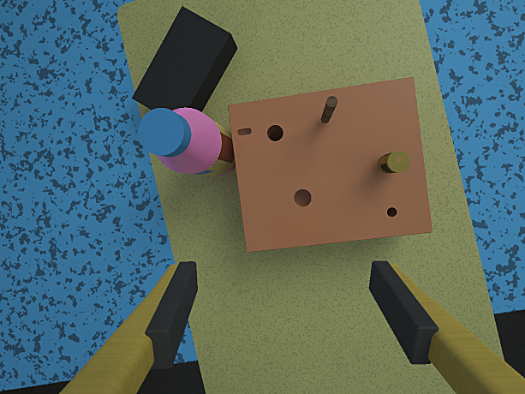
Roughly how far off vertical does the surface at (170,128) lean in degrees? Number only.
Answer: 90
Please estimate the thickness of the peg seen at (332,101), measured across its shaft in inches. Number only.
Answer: 0.3
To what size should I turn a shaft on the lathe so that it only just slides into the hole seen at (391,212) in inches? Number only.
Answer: 0.3
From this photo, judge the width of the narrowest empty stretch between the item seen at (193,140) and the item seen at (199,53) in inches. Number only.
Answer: 0.5
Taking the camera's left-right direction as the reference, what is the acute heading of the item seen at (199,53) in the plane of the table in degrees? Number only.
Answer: 59
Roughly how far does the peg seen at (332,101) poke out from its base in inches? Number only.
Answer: 2.2
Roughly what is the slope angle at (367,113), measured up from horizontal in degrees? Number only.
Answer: 0
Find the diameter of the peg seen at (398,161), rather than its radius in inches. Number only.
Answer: 0.6
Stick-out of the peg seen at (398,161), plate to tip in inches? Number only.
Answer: 1.2
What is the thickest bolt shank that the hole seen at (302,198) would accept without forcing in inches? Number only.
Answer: 0.6
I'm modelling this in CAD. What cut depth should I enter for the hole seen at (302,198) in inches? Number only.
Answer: 0.5
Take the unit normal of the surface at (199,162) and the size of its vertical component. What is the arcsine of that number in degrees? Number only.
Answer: 24
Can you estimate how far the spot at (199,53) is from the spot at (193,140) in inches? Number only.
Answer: 4.9
